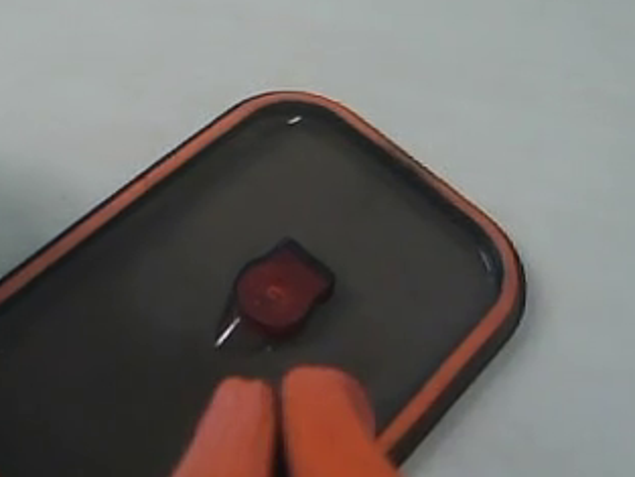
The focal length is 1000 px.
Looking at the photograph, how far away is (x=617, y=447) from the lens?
1.274ft

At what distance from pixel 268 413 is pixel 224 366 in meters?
0.276

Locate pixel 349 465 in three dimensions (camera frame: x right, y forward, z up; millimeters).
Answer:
(3, 94, -21)

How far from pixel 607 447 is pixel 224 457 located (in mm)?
320

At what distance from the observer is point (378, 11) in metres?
0.498

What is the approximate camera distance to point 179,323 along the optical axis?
384 millimetres

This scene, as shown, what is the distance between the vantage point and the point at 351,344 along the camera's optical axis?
391 millimetres

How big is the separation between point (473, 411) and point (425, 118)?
14.3cm

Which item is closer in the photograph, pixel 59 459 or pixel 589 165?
pixel 59 459

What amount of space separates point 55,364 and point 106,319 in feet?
0.083

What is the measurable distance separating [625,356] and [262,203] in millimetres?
159

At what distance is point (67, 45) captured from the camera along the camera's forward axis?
0.456m

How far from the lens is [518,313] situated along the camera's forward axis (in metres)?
0.402

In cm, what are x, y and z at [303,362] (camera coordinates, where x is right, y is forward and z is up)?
(-0.6, 38.4, -4.7)

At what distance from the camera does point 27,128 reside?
427mm

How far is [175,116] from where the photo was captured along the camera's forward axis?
442 millimetres

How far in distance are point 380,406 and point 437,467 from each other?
0.029m

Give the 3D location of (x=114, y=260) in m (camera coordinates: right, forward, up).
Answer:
(-0.080, 0.393, -0.009)

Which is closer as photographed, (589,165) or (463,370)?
(463,370)

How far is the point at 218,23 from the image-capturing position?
47.8 centimetres
